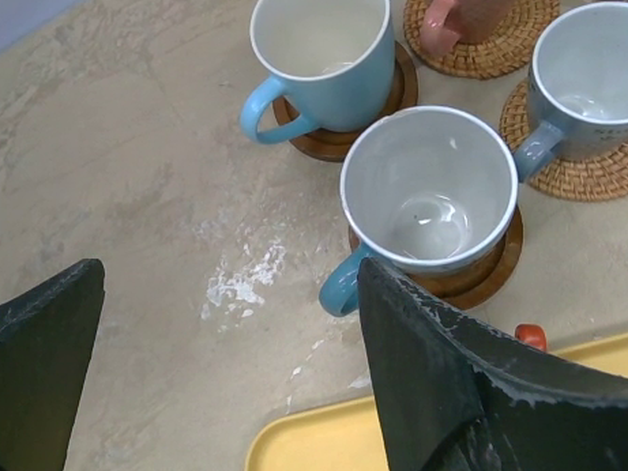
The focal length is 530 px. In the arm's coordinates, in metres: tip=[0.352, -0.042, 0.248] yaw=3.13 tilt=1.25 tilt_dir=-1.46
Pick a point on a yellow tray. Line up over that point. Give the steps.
Yellow tray: pixel (323, 455)
Going straight down, the gripper lands at: (361, 345)
Offset right in the picture ≈ -0.028 m
Offset up in the picture ≈ -0.066 m
Picture right, in the arm's axes = (cos(yaw), sin(yaw)) = (cos(3.13), sin(3.13)) = (-1.000, 0.012)
Picture up, in the arm's axes = (-sin(yaw), cos(yaw)) = (-0.012, -1.000)
Move = offset right × picture right + offset up × picture up = -0.028 × (-1.000, 0.012) + (-0.066) × (-0.012, -1.000) = (0.029, 0.066) m
New position = tip + move = (0.352, -0.042) + (0.029, 0.066) = (0.381, 0.024) m
Distance to move = √(0.029² + 0.066²) = 0.072 m
Lined up before moving (within 0.02 m)? 0.072 ≥ 0.02, so no
